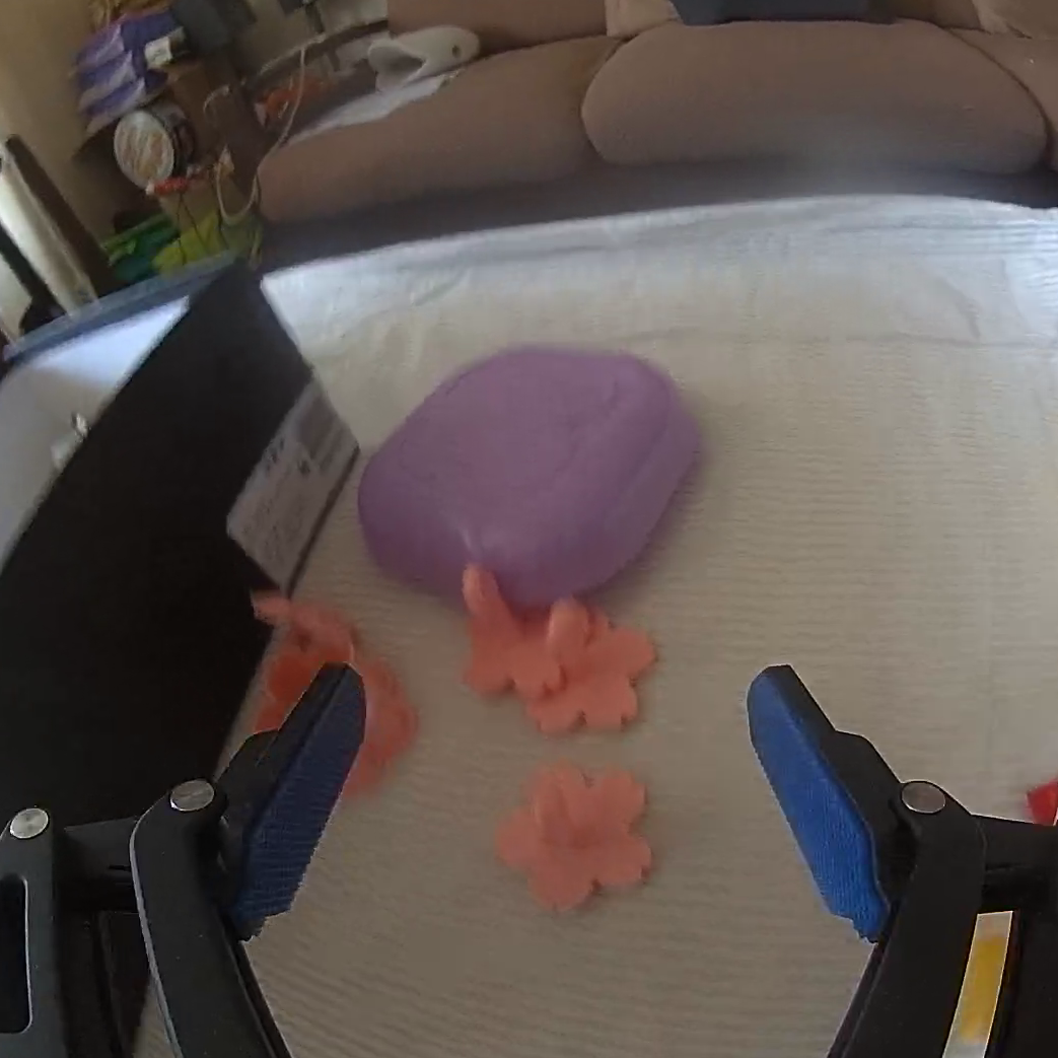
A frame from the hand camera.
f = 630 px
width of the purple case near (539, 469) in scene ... 11.9 centimeters
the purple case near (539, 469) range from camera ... 21.4 centimeters
